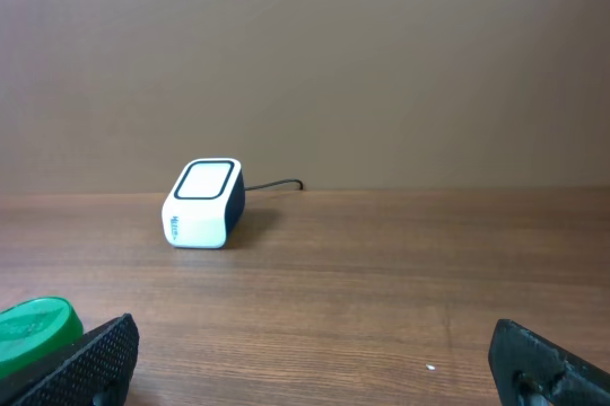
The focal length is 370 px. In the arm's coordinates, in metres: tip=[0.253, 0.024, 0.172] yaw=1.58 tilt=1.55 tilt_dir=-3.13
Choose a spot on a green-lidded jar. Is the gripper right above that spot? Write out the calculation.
Green-lidded jar: pixel (35, 327)
Spot straight below the gripper: below the image
Gap right in the image ≈ -0.202 m
Gap up in the image ≈ 0.118 m
Image right, in the arm's axes = (cos(yaw), sin(yaw)) = (cos(1.58), sin(1.58)) = (-0.009, 1.000)
Image up, in the arm's axes = (-sin(yaw), cos(yaw)) = (-1.000, -0.009)
Move = gap right × image right + gap up × image up = -0.202 × (-0.009, 1.000) + 0.118 × (-1.000, -0.009) = (-0.116, -0.203) m
New position = tip + move = (0.253, 0.024) + (-0.116, -0.203) = (0.137, -0.179) m
Length of the move = √((-0.116)² + (-0.203)²) = 0.234 m
Lined up (within 0.02 m)? 0.234 ≥ 0.02, so no
